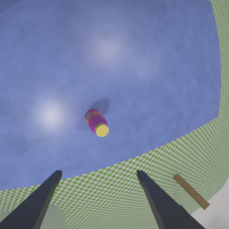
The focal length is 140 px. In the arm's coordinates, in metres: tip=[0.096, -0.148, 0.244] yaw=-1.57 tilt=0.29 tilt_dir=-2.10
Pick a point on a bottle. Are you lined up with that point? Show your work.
Bottle: at (97, 123)
Spot straight below the gripper: (75, 108)
Error right in the image ~ 0.042 m
Error up in the image ~ -0.014 m
Image right, in the arm's axes = (cos(yaw), sin(yaw)) = (cos(-1.57), sin(-1.57)) = (0.001, -1.000)
Image up, in the arm's axes = (-sin(yaw), cos(yaw)) = (1.000, 0.001)
Move = error right * image right + error up * image up = 0.042 * (0.001, -1.000) + (-0.014) * (1.000, 0.001) = (-0.014, -0.042) m
Goal = tip + move = (0.096, -0.148) + (-0.014, -0.042) = (0.082, -0.190) m
Distance to move = sqrt((-0.014)**2 + (-0.042)**2) = 0.044 m
Lined up (within 0.02 m)? 0.044 >= 0.02, so no
